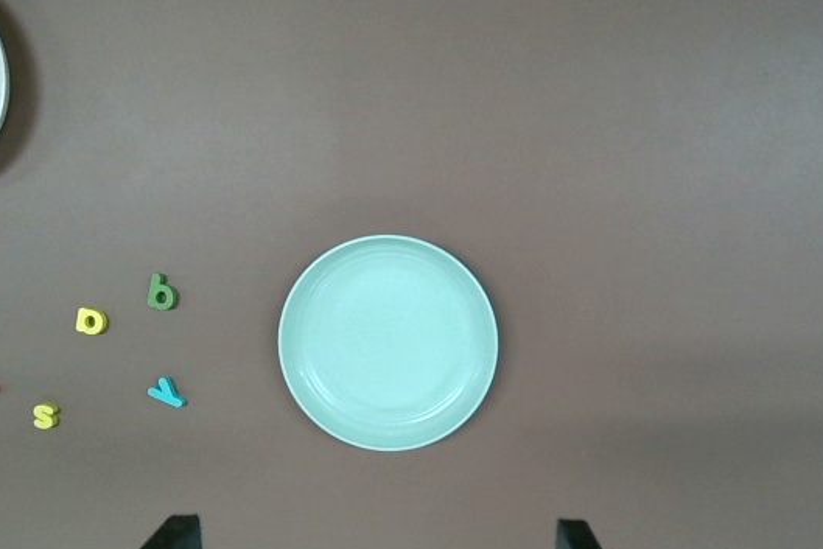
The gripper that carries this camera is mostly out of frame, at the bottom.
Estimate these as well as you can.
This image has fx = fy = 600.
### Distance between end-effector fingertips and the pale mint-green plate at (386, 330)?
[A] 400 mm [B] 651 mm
A

